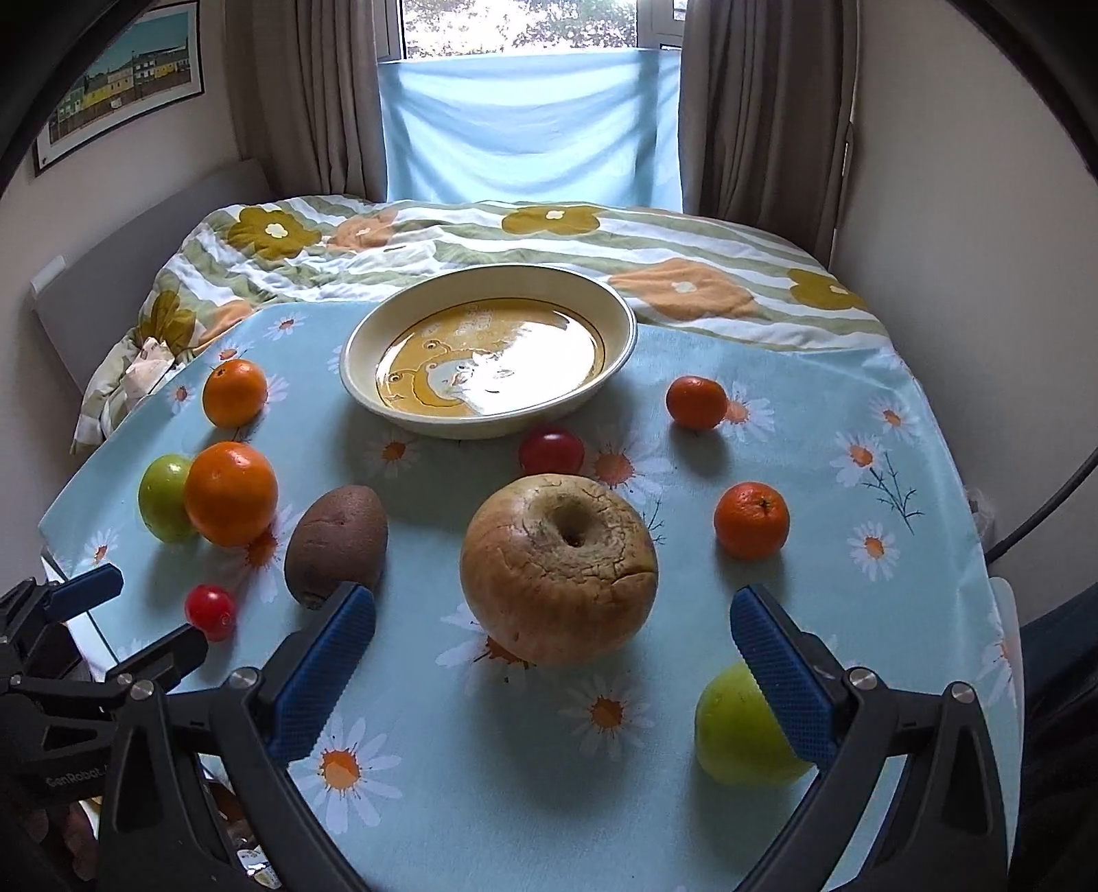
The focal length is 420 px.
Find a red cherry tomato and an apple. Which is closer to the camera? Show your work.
Red cherry tomato: pixel (550, 450), depth ≈ 20.6 cm
Apple: pixel (741, 744), depth ≈ 10.1 cm
Compare the depths: 10.1 < 20.6
Closer to the camera: apple
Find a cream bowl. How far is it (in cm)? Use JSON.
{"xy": [574, 292], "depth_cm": 31.4}
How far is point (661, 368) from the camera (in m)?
0.284
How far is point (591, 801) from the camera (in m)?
0.123
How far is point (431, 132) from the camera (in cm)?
114.5
